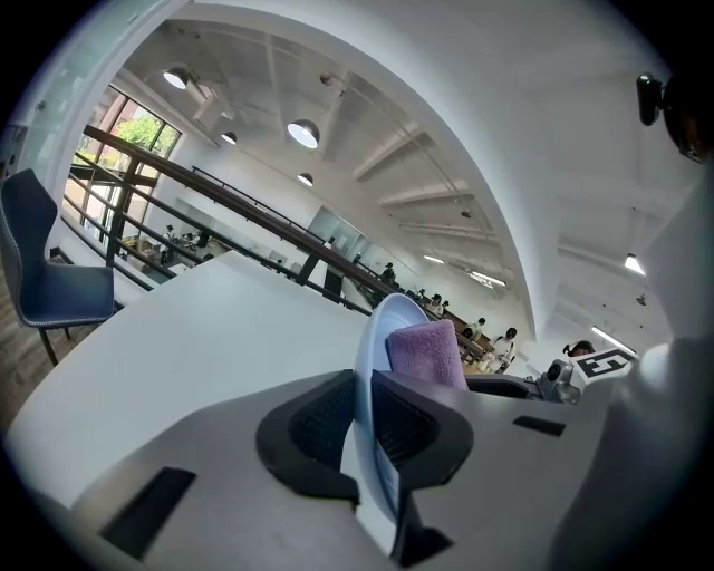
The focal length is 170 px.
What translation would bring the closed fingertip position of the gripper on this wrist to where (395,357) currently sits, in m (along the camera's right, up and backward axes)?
(0.033, -0.018, -0.055)

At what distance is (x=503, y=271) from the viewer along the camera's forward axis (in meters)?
4.040

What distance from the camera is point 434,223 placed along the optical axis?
5255mm

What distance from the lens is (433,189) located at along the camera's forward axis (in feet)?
12.538

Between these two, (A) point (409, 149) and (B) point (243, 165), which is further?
(B) point (243, 165)

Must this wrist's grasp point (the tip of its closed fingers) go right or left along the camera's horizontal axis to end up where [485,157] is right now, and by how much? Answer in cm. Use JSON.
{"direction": "right", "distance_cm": 108.5}

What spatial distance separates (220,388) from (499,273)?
239.71 inches

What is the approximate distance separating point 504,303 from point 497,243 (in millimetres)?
2177

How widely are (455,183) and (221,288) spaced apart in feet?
14.581

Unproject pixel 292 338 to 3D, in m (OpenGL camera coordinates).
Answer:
(-0.180, -0.142, -0.453)

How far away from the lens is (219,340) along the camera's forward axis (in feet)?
0.921

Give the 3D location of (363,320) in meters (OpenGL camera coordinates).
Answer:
(0.040, -0.186, -0.968)

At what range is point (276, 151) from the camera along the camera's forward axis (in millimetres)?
4490

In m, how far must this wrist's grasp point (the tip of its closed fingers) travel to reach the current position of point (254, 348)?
0.332

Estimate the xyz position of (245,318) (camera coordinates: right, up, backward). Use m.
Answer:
(-0.291, -0.078, -0.396)

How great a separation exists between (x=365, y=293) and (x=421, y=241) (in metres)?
3.502

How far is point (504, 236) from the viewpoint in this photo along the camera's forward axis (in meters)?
1.479

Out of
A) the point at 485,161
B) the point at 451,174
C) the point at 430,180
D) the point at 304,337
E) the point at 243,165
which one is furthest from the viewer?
the point at 243,165

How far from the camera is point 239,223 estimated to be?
4903mm

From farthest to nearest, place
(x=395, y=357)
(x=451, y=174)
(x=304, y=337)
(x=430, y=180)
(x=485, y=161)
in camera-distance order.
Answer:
(x=430, y=180) → (x=451, y=174) → (x=485, y=161) → (x=304, y=337) → (x=395, y=357)

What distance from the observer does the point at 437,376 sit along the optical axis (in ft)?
0.460

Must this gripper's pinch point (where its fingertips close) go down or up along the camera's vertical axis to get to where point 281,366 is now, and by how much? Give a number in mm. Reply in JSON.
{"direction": "down", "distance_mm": 119}

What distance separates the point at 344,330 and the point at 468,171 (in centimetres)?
157.8

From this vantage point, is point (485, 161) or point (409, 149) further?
point (409, 149)

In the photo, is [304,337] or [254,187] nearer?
[304,337]

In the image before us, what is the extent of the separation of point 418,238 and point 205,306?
24.629 ft

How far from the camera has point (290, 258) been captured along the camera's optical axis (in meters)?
5.945
